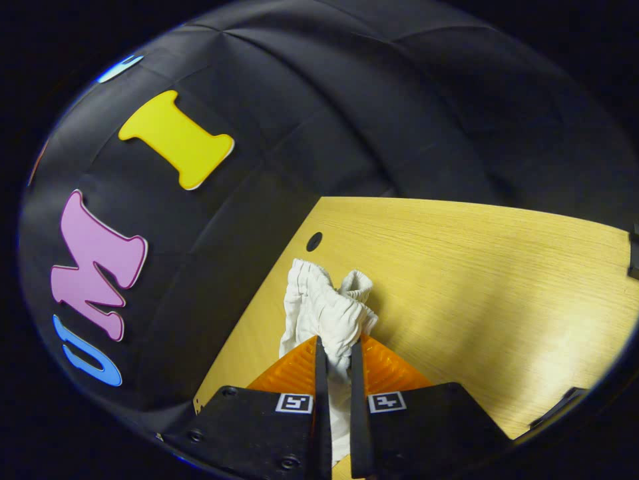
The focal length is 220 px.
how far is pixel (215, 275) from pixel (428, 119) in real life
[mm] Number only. 808
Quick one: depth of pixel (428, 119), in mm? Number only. 507
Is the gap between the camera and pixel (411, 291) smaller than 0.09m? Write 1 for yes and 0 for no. 0
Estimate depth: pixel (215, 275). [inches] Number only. 19.6
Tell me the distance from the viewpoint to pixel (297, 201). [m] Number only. 0.564
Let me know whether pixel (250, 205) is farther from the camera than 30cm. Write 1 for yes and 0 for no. 1
